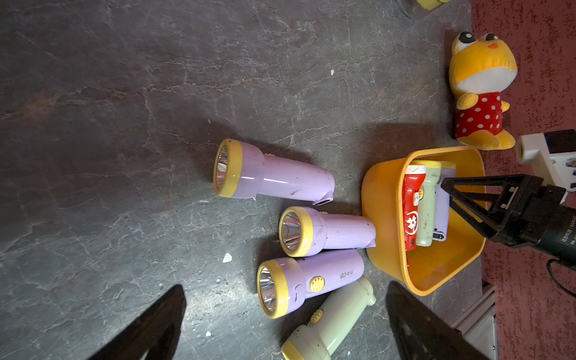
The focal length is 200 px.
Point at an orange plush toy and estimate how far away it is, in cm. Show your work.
Location: (483, 63)
Opposite edges: (480, 149), (484, 35)
Apparent size = sqrt((484 - 480)**2 + (149 - 35)**2) = 114 px
Actual size ~ 19.9 cm
Distance = focal length * actual size / apparent size = 200 * 19.9 / 114 = 34.9 cm
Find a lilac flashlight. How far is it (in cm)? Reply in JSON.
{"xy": [250, 173], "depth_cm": 15.9}
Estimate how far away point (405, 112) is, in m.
0.340
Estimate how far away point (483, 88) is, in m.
0.367
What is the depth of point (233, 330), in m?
0.194
